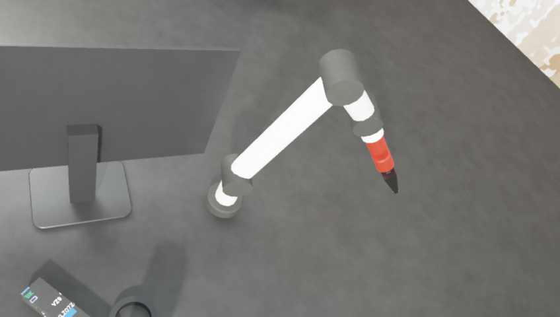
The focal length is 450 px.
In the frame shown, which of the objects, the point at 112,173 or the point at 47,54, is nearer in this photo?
the point at 47,54

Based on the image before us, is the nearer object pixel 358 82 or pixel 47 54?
pixel 47 54

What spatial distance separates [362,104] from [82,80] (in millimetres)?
554

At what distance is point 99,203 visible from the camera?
110.7cm

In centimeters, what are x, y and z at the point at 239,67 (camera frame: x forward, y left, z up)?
(156.2, 14.0, 31.2)

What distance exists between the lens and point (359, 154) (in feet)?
4.985

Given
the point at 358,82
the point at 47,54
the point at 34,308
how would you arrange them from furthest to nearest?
the point at 34,308 → the point at 358,82 → the point at 47,54

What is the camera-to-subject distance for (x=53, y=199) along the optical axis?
1.074m

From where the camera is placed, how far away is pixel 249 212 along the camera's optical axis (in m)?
1.246

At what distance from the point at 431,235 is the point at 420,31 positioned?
109.9cm

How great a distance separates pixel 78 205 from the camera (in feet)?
3.562

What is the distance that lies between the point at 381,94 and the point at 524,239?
2.339 ft

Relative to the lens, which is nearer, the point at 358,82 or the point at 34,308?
the point at 358,82

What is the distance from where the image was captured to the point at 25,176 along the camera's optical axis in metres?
1.093

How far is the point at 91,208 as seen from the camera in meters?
1.092

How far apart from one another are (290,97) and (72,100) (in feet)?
2.767

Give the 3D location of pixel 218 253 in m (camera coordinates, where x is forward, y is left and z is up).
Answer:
(1.148, 0.156, -0.240)

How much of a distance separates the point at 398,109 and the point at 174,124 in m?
1.007

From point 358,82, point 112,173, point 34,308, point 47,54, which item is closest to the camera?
point 47,54

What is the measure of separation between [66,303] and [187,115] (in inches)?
18.09

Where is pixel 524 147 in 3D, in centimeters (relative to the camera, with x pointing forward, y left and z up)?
(186.9, -100.8, 4.5)

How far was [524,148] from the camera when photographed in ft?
6.124

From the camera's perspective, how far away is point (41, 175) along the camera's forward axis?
1097 mm
